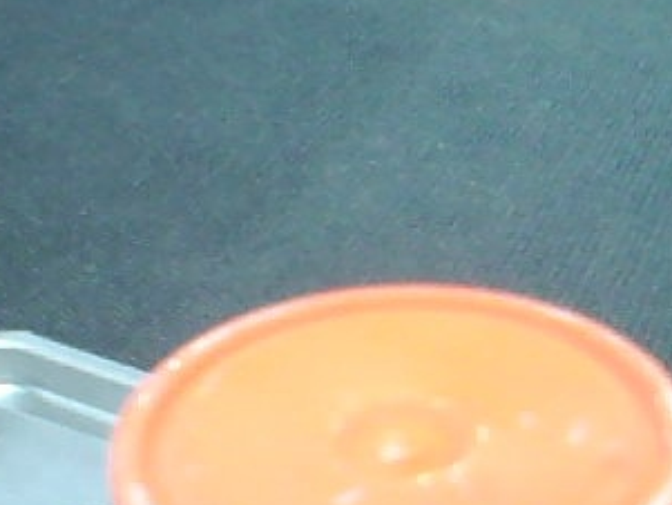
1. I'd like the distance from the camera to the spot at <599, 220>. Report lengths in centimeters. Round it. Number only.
25
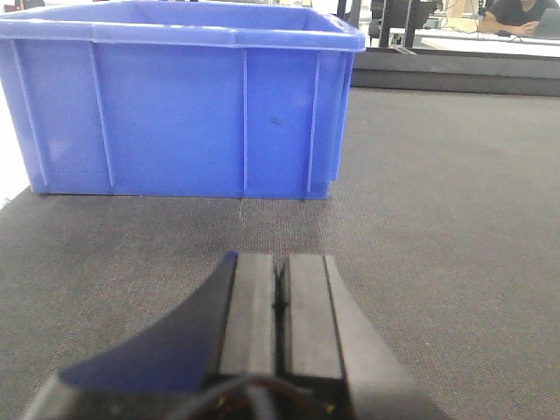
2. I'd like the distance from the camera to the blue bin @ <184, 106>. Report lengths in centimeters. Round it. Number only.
41
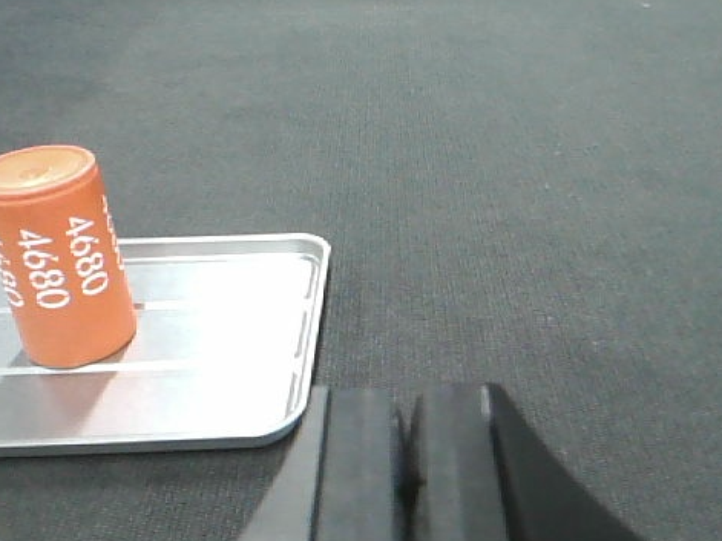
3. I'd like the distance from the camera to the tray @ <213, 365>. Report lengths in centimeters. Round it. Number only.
32
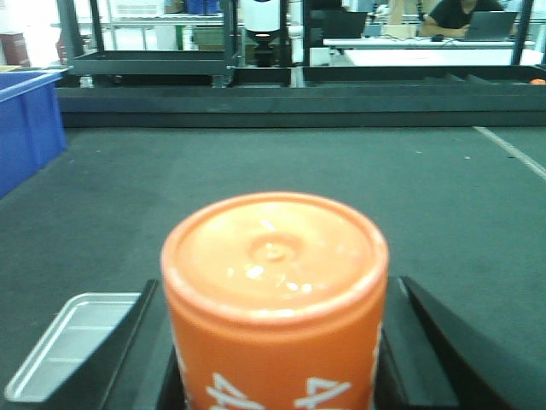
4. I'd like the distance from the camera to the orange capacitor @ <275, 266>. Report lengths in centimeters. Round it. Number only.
8
